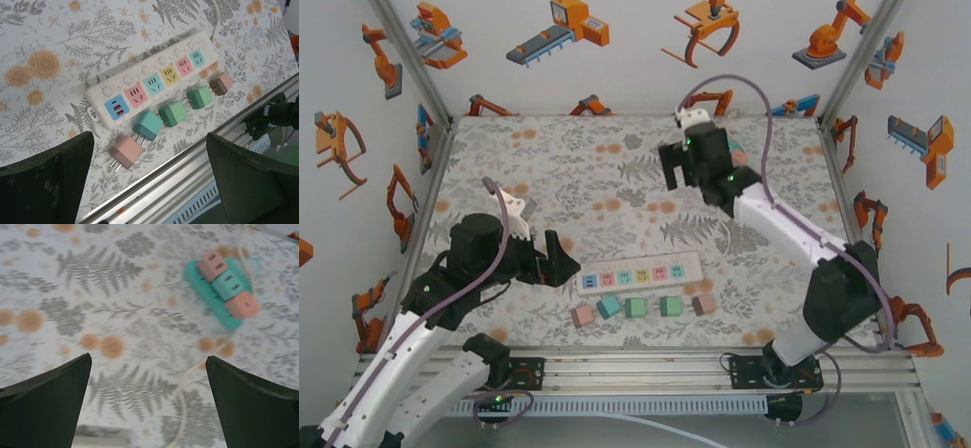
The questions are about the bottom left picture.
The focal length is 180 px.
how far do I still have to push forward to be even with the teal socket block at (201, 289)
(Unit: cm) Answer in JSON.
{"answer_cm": 20.6}
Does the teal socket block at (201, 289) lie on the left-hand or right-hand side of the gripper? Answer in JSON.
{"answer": "right"}
